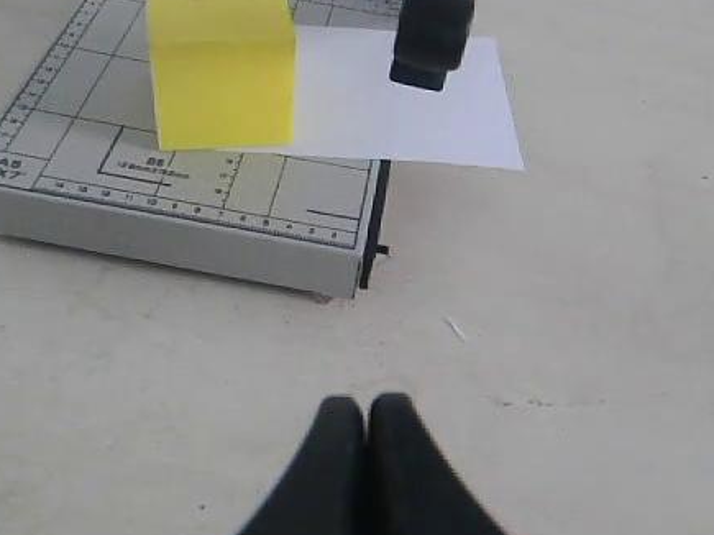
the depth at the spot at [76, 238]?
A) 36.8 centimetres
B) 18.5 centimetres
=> A
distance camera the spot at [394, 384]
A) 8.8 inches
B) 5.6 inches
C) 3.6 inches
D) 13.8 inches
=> D
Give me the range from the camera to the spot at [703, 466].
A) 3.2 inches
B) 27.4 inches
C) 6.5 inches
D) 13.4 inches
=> D
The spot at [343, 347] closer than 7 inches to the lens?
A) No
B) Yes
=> A
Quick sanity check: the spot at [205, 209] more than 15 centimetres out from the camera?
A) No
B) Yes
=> B
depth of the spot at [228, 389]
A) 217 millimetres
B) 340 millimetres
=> B
